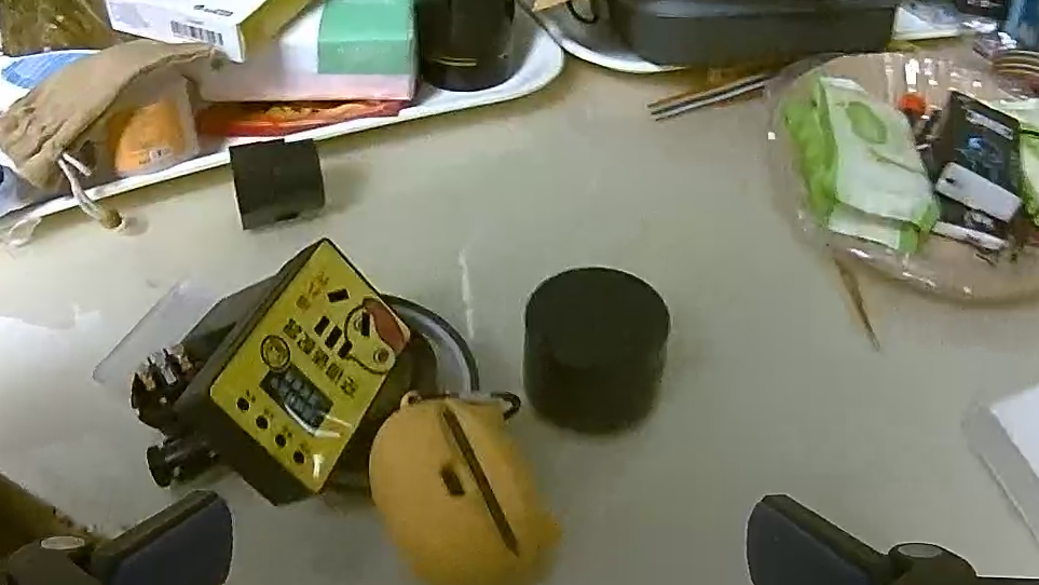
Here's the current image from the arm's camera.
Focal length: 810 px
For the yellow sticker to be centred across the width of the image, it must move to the right.
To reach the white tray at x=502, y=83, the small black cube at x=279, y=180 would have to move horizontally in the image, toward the right.
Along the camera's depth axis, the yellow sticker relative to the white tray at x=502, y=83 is closer.
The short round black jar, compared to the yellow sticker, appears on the right side in the image.
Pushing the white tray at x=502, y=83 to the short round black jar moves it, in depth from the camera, closer
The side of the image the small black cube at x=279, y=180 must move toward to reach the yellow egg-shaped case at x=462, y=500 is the right.
